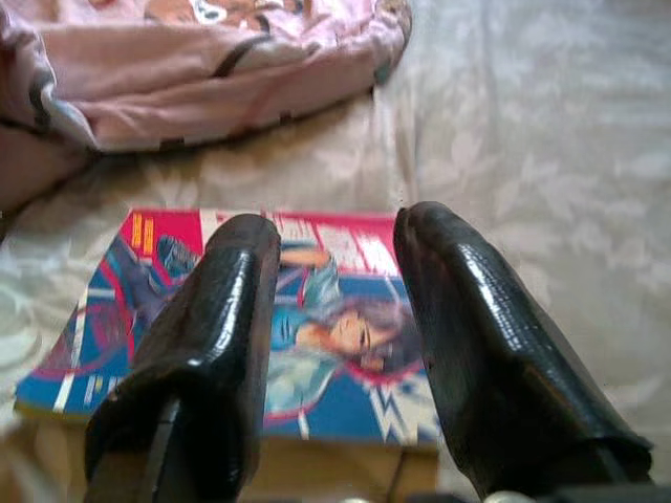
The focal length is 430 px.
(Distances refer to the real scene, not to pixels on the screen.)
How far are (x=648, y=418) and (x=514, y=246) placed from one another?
0.368 feet

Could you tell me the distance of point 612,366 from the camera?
21.0cm

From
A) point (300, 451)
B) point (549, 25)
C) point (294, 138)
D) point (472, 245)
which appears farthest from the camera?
point (549, 25)

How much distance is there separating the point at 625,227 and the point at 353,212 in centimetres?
17.9

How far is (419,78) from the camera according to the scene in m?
0.410

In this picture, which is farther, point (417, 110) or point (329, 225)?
point (417, 110)

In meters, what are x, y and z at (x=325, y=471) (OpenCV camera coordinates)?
(-0.003, 0.100, 0.185)

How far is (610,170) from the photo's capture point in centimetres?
31.2

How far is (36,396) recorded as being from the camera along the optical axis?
7.70 inches

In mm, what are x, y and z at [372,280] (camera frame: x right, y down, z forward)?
(23, 20, 240)

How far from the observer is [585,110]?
367 mm

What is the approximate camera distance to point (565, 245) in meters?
0.265

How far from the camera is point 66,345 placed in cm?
21.9

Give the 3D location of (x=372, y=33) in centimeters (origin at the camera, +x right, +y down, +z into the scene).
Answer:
(3.9, -20.3, 40.3)

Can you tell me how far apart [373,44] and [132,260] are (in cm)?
28.7

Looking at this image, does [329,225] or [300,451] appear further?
[329,225]

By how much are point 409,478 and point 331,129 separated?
26.8cm

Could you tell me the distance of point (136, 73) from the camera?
0.316 meters

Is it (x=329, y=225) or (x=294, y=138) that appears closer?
(x=329, y=225)

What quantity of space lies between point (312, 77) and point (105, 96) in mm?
159

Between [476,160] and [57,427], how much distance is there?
0.312 meters

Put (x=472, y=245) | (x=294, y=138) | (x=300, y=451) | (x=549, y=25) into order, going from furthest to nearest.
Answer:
(x=549, y=25) → (x=294, y=138) → (x=300, y=451) → (x=472, y=245)

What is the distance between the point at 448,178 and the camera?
0.313m
